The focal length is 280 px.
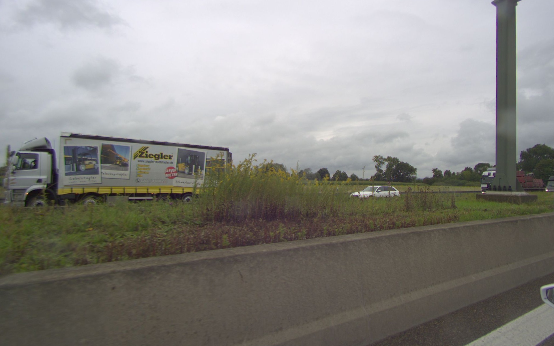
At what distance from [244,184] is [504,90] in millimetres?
9226

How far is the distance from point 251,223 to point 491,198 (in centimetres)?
838

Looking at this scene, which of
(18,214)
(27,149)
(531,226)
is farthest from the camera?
(27,149)

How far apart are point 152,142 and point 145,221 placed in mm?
14644

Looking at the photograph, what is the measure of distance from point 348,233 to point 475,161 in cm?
735

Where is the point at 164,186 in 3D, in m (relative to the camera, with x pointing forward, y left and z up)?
(16.82, 6.79, -0.63)

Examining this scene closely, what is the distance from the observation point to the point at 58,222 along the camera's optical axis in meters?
3.17

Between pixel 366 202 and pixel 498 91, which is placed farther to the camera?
pixel 498 91

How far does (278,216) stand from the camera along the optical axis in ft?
13.6

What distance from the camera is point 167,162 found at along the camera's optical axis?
1695cm

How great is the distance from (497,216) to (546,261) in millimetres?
1391

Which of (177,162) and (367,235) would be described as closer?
(367,235)

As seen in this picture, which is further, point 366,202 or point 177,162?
point 177,162

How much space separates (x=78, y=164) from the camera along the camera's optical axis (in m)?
16.7

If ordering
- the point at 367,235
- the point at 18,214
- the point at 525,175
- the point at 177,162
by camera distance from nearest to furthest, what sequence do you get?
the point at 367,235, the point at 18,214, the point at 177,162, the point at 525,175

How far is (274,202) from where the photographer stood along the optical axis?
418 centimetres

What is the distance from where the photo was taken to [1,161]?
2783mm

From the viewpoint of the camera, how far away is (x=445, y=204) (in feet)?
21.3

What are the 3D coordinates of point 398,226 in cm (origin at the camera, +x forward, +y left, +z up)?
(327, -137, -57)

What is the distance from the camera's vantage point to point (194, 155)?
17.8m

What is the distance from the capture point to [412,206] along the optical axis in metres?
5.72

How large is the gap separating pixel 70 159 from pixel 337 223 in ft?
52.5

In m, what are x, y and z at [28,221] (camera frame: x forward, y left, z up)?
(3.12, 2.75, -0.49)
